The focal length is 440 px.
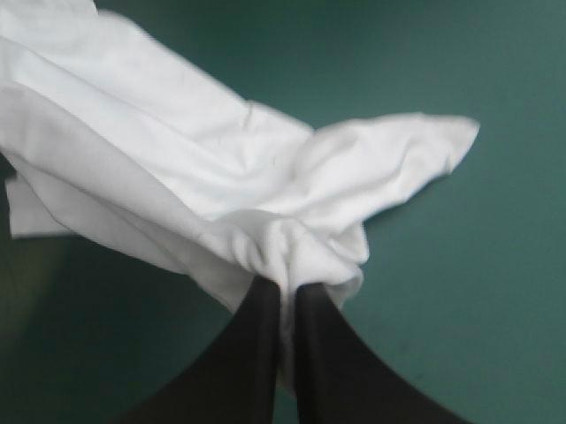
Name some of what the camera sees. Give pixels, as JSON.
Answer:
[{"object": "T-shirt", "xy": [221, 177]}]

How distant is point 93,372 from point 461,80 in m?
0.410

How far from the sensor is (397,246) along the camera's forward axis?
0.380m

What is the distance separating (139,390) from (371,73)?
1.126 feet

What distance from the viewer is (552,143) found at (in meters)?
0.397

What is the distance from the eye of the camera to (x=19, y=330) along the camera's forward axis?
36.4cm

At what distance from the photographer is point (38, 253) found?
38.0 centimetres

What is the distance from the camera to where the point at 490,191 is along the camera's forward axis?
0.389 metres

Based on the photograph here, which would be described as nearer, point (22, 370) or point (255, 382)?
point (255, 382)

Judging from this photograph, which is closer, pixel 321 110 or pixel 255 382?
pixel 255 382

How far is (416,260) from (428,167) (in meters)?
0.082

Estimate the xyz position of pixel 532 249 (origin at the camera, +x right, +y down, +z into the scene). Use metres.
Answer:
(0.214, 0.050, 0.376)

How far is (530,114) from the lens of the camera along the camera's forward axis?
404mm

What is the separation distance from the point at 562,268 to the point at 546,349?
0.224ft

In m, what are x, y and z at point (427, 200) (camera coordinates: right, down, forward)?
(0.129, 0.008, 0.389)

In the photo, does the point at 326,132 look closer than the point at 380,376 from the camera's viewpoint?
No

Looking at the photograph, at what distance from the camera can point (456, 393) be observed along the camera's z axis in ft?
1.147

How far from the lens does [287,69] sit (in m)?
0.420
